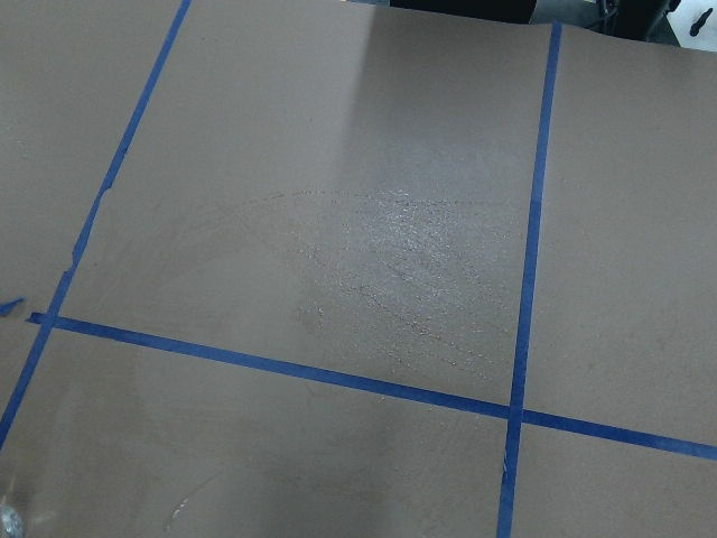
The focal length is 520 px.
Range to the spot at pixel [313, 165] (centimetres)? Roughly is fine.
50 centimetres from the camera.

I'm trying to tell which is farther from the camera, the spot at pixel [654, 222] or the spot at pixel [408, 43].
The spot at pixel [408, 43] is the farther one.

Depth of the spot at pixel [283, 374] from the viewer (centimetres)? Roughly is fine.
It's 43 centimetres away.

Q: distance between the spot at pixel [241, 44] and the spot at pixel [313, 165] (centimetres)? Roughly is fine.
Approximately 17 centimetres.

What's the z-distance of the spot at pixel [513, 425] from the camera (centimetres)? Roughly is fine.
Looks like 41 centimetres.

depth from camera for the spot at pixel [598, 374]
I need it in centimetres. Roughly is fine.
Approximately 42 centimetres.

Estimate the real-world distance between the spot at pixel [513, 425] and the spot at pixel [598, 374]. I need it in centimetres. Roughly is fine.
Looks like 8 centimetres.

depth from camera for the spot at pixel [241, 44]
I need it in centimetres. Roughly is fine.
The spot at pixel [241, 44] sits about 55 centimetres away.

